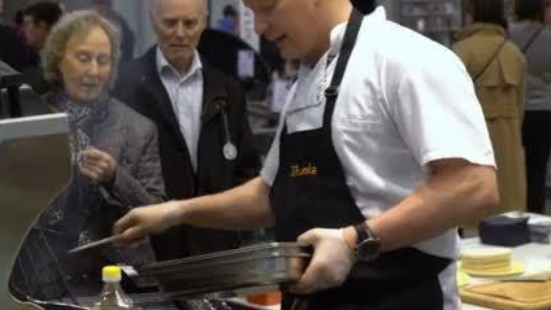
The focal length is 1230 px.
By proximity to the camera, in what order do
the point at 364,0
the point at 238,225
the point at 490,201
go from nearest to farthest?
1. the point at 490,201
2. the point at 238,225
3. the point at 364,0

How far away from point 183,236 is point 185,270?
1.86 metres

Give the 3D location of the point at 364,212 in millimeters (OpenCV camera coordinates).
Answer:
(155, 100, 2149)

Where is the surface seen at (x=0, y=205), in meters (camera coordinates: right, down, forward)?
(-0.39, 0.07, 1.73)

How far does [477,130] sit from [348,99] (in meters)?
0.23

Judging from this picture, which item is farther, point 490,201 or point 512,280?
point 512,280

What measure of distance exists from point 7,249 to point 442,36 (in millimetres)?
18501

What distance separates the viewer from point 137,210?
2.41 meters

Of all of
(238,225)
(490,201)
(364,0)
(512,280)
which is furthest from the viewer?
(364,0)

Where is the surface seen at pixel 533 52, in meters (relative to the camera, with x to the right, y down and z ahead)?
(1.52, -0.61, 7.29)

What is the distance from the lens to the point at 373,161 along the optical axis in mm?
2125

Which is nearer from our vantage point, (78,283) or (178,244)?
(78,283)

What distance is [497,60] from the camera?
633 centimetres

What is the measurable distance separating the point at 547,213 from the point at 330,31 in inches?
285

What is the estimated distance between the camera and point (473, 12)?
6.57 metres

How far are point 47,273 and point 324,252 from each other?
1.74 feet

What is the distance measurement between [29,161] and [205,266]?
0.33 m

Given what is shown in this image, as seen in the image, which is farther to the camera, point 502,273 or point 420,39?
point 502,273

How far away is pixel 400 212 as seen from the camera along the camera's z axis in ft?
6.64

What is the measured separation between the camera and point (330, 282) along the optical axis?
1.95 metres

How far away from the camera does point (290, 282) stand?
75.6 inches

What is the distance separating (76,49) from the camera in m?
3.57

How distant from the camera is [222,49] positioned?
11.2 meters
